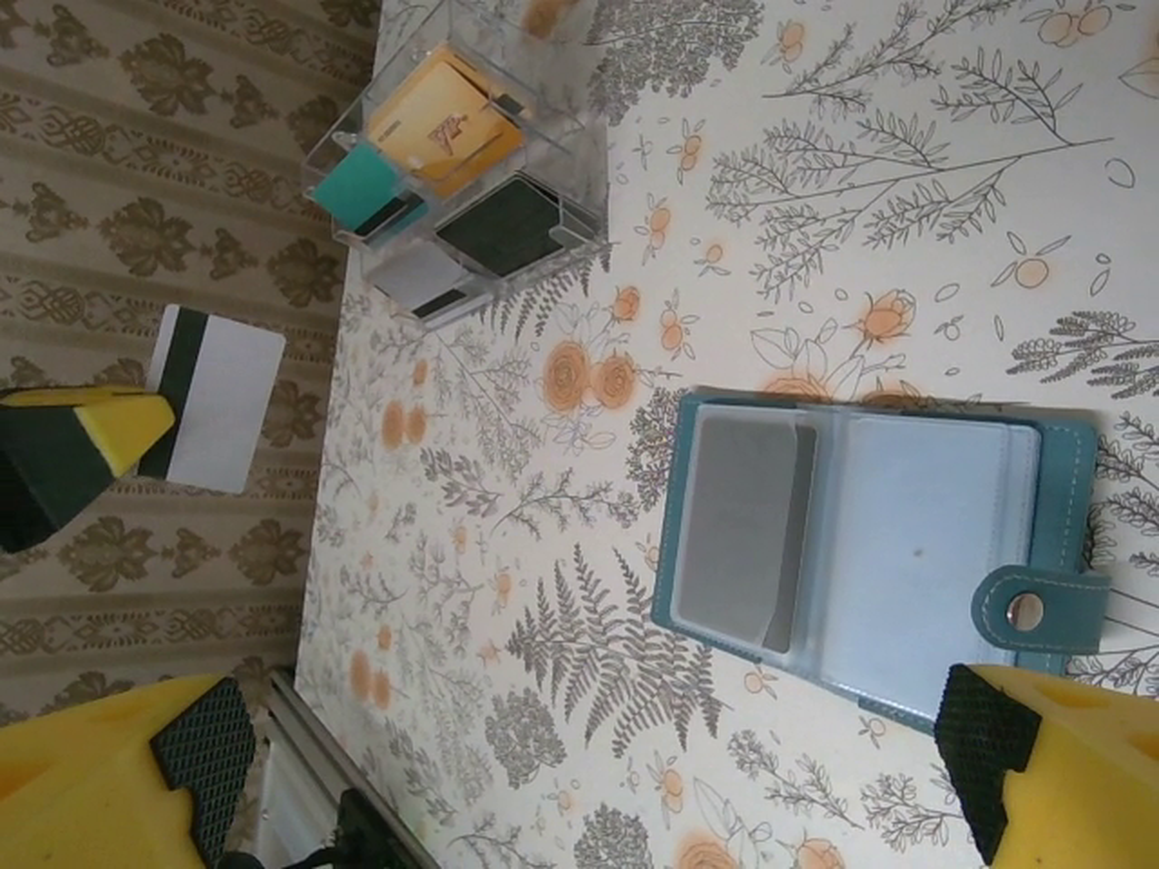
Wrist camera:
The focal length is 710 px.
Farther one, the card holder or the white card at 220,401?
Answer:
the white card
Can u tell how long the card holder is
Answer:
roughly 16.3 centimeters
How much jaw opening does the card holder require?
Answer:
roughly 10.3 centimeters
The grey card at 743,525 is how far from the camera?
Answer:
roughly 28.1 centimeters
